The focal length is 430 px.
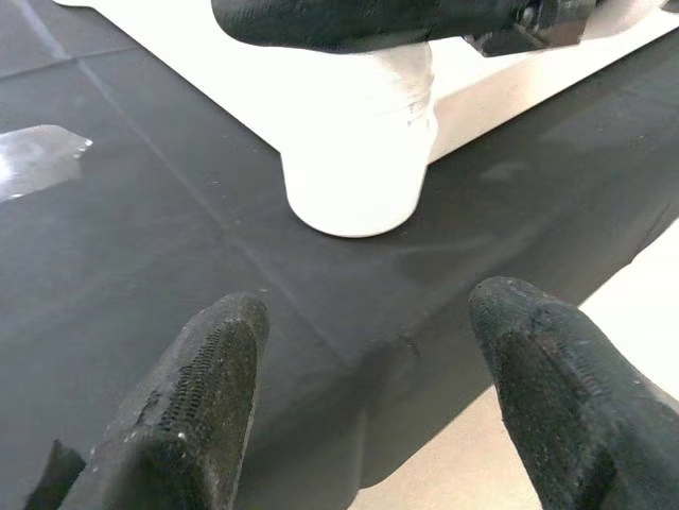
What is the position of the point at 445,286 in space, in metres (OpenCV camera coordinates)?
(0.041, 0.011, 0.180)

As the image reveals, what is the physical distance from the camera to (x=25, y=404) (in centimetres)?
13.7

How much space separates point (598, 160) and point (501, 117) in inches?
2.34

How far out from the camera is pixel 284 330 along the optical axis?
16.2cm

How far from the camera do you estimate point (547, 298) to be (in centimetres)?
8.0

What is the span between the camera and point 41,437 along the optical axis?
130mm

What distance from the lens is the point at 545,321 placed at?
0.073m

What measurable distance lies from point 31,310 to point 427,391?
0.157m

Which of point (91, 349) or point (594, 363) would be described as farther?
point (91, 349)

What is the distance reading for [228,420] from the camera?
72 millimetres

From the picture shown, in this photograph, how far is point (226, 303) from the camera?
0.090 metres

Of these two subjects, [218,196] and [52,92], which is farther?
[52,92]

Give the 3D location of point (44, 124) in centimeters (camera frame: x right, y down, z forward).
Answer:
(-17.0, -7.6, 24.1)

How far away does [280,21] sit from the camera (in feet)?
0.298

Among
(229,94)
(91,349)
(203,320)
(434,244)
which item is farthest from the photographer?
(229,94)

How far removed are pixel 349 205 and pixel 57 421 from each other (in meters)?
0.125

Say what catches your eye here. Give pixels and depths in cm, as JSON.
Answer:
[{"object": "corner socket", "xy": [361, 159], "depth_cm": 16.2}]

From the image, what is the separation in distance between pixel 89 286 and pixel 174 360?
0.405ft
